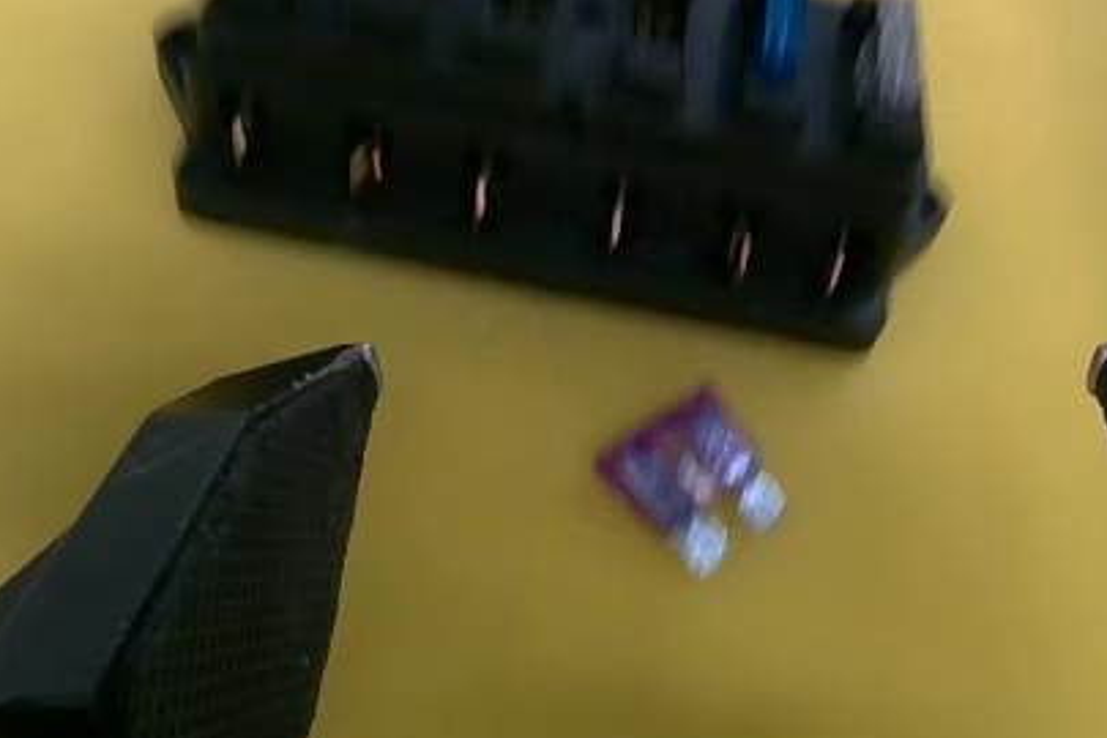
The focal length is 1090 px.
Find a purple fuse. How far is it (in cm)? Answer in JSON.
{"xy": [684, 471], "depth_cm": 12.9}
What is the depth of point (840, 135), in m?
0.133
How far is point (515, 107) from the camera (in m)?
0.128
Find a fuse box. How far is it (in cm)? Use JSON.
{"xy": [556, 97], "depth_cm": 12.8}
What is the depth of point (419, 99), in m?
0.128
